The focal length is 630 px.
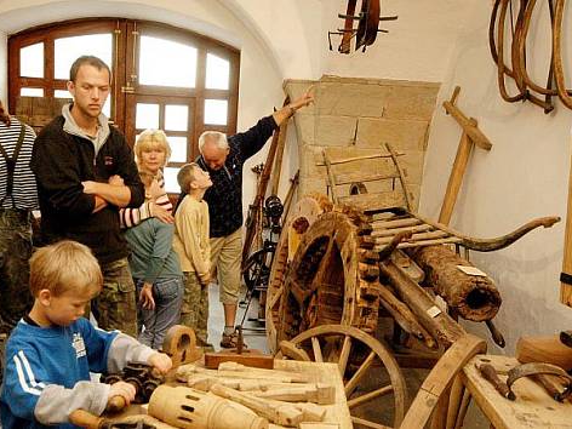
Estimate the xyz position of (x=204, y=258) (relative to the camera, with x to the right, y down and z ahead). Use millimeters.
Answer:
(-546, 295, 4174)

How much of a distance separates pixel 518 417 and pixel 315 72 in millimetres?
4687

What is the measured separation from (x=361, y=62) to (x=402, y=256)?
2480 mm

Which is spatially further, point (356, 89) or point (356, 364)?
point (356, 89)

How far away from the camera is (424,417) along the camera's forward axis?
7.87 ft

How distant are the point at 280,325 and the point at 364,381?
862 mm

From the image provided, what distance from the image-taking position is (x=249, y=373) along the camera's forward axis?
2.00 meters

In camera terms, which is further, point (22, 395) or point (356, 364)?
point (356, 364)

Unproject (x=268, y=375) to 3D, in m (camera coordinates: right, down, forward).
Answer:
(-0.06, 0.51, 2.01)

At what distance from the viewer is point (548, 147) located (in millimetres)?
3932

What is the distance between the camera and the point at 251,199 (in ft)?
22.7

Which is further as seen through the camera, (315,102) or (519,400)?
(315,102)

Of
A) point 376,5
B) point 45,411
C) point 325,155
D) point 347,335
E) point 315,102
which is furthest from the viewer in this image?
point 315,102

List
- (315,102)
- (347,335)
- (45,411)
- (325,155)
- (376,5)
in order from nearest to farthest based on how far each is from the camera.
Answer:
(45,411), (347,335), (376,5), (325,155), (315,102)

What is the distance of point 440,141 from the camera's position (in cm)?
565

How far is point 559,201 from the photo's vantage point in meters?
3.74

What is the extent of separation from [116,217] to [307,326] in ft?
4.63

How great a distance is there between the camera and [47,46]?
695cm

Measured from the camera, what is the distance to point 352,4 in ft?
14.9

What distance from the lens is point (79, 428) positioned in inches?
77.9

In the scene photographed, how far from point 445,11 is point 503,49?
1061mm

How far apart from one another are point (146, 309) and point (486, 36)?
134 inches

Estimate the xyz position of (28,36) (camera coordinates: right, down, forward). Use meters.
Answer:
(-2.89, -1.99, 6.93)
